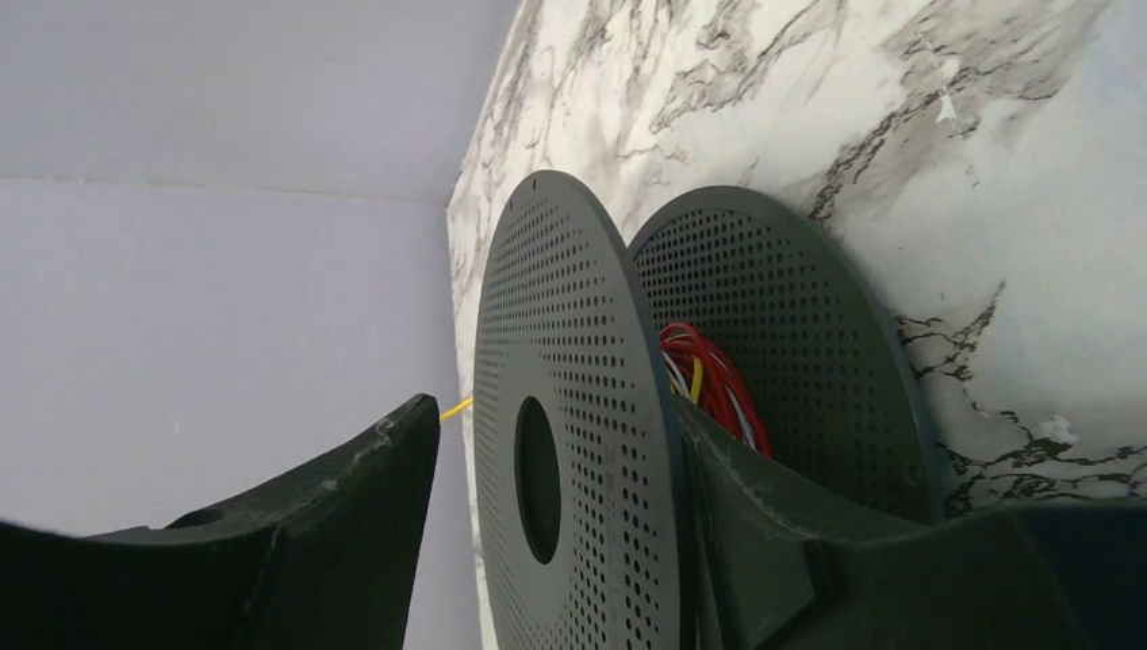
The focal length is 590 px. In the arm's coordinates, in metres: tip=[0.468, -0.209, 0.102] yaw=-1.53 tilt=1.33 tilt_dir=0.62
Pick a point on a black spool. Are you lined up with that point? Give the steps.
Black spool: pixel (568, 408)
Spot straight below the gripper: (590, 404)
Gap right in the picture ≈ -0.015 m
Gap up in the picture ≈ -0.001 m
Picture right, in the arm's axes = (cos(yaw), sin(yaw)) = (cos(-1.53), sin(-1.53)) = (0.041, -0.999)
Picture up, in the arm's axes = (-sin(yaw), cos(yaw)) = (0.999, 0.041)
Move = gap right · picture right + gap up · picture up = -0.015 · (0.041, -0.999) + (-0.001) · (0.999, 0.041) = (-0.002, 0.015) m
Target = tip + move = (0.468, -0.209) + (-0.002, 0.015) = (0.466, -0.194) m
Length of the move = √((-0.002)² + 0.015²) = 0.015 m
Lined up (within 0.02 m)? 0.015 < 0.02, so yes
